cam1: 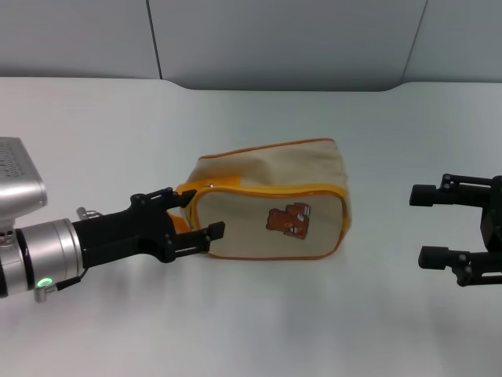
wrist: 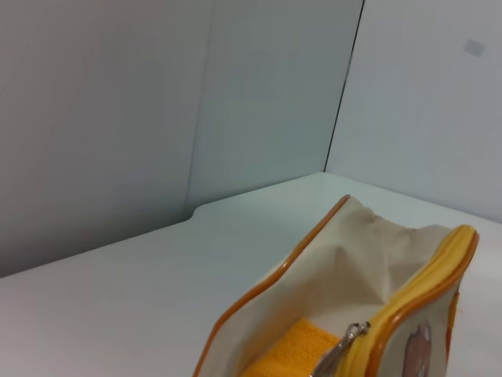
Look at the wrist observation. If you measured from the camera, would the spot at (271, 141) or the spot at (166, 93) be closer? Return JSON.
{"result": "spot at (166, 93)"}
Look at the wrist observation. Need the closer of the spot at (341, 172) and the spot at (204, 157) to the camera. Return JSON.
{"result": "spot at (204, 157)"}
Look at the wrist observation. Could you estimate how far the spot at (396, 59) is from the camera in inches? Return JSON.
{"result_in": 32.8}
